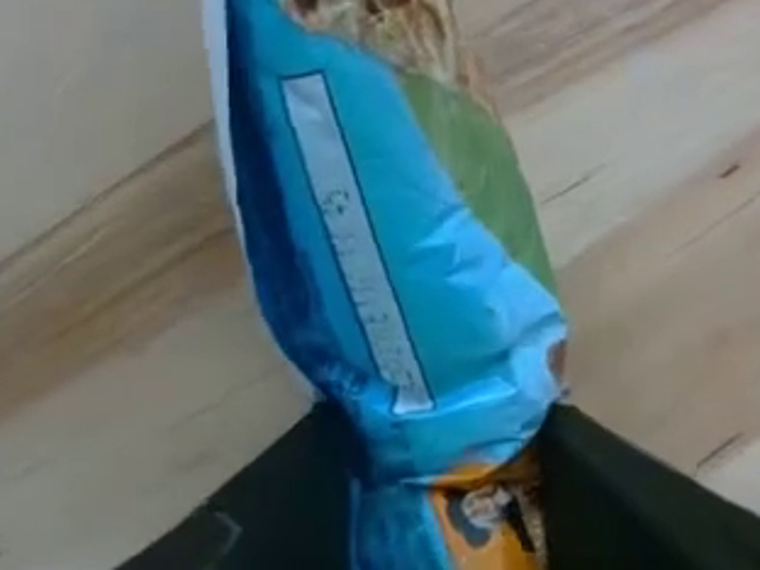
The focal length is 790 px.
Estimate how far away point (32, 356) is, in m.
0.096
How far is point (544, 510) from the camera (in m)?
0.093
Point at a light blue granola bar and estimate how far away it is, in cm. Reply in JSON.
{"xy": [390, 269], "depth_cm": 7.6}
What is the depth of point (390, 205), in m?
0.074
